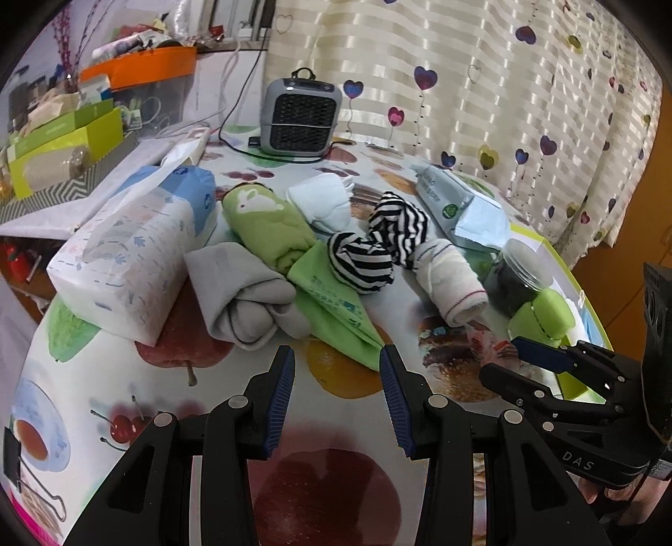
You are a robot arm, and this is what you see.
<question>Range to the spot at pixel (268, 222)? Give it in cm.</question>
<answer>approx. 18.9cm</answer>
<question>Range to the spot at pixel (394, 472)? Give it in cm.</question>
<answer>approx. 12.1cm</answer>
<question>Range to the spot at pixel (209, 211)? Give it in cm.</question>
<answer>approx. 19.7cm</answer>
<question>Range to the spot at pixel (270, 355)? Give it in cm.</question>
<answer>approx. 16.0cm</answer>
